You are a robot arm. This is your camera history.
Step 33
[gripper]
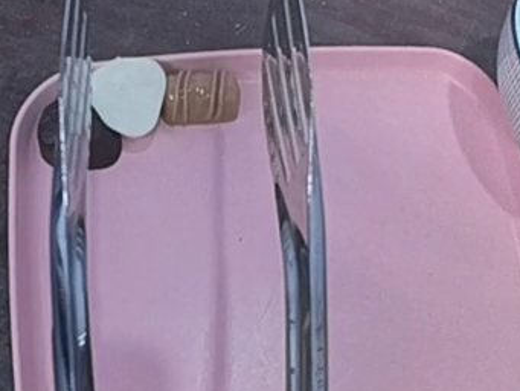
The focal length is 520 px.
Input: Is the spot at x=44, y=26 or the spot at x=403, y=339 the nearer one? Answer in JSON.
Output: {"value": "spot at x=403, y=339"}
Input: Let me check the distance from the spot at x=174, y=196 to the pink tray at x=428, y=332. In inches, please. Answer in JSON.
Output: {"value_in": 4.5}
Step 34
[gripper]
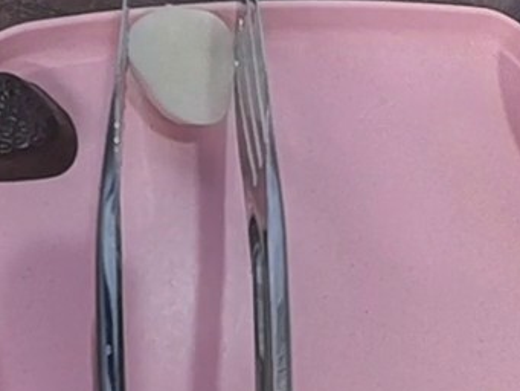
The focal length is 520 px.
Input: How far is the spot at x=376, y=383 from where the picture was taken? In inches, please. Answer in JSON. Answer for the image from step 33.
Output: {"value_in": 7.3}
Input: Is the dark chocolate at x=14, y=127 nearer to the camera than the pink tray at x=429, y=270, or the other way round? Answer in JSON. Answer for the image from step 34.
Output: {"value": "dark chocolate"}
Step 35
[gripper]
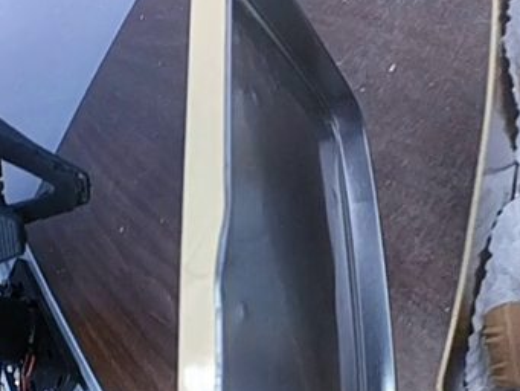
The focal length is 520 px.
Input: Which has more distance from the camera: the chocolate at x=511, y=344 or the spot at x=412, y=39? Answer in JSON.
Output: {"value": "spot at x=412, y=39"}
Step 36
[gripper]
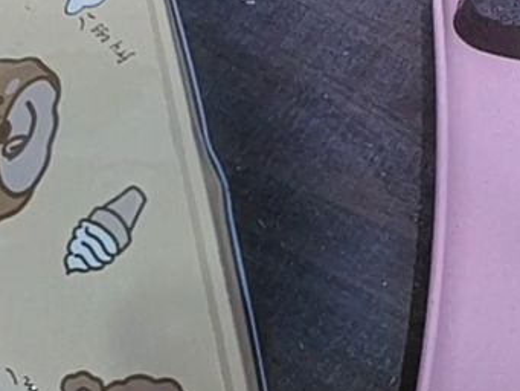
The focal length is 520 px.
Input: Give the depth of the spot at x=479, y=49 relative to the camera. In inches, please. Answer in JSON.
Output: {"value_in": 7.0}
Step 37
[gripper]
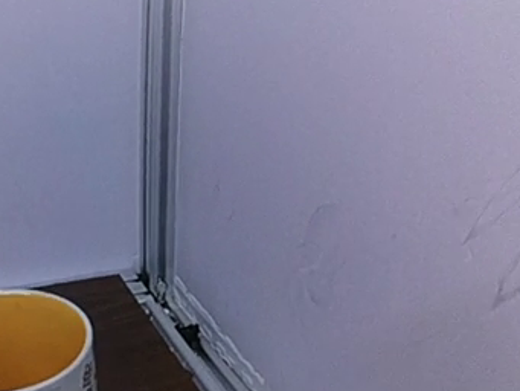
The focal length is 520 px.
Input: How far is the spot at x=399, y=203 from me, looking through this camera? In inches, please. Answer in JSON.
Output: {"value_in": 10.7}
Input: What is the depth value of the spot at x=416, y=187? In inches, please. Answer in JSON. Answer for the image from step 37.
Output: {"value_in": 10.3}
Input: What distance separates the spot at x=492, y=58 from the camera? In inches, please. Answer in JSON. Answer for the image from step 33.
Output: {"value_in": 10.0}
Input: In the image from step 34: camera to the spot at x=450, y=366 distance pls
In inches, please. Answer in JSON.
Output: {"value_in": 6.0}
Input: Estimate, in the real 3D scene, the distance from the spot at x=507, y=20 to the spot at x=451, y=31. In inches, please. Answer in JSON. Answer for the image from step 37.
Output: {"value_in": 1.2}
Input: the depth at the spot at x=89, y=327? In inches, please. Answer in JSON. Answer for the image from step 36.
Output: {"value_in": 4.2}
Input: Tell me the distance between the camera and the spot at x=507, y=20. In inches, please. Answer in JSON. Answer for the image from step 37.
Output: {"value_in": 8.0}
